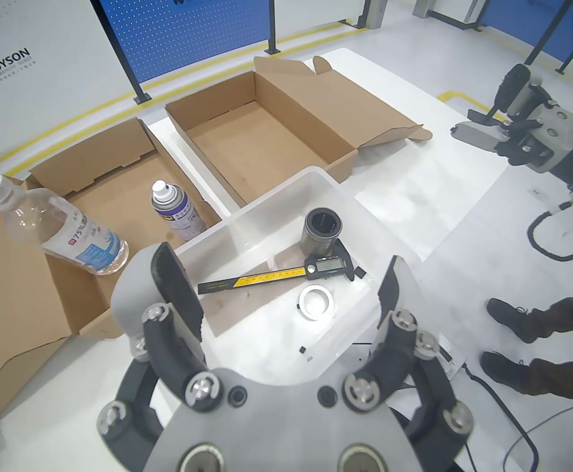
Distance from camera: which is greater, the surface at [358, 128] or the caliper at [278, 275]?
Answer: The surface at [358, 128].
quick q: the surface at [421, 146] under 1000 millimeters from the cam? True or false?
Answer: True.
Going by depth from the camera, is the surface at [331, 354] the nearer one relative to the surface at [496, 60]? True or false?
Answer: True.
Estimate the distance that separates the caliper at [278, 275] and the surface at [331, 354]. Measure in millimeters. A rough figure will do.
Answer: 140 millimeters.
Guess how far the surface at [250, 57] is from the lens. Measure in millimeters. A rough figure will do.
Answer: 2151 millimeters.
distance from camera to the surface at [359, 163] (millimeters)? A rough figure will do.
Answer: 437 millimeters.
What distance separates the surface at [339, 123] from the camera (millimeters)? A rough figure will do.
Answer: 403 millimeters.
